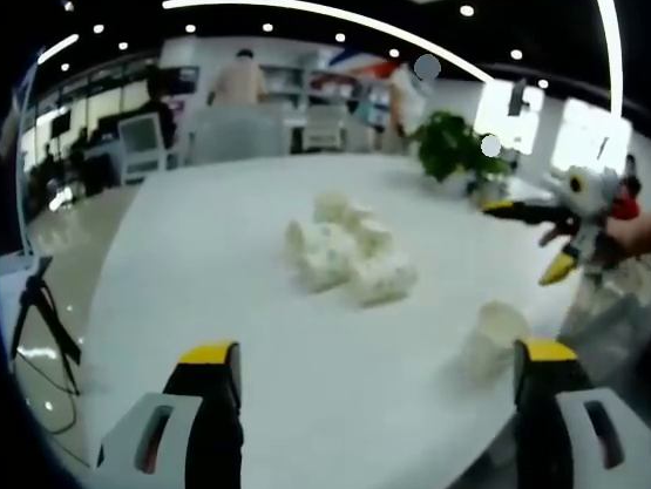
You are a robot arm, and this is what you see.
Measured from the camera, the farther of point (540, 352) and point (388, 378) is point (388, 378).
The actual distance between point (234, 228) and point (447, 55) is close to 509.8 cm.
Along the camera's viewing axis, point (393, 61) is 446.1 cm out.
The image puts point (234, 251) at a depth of 45.7 cm.
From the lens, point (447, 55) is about 330.5 cm away.
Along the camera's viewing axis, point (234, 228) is 53.3 cm out.
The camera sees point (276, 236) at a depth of 51.3 cm.
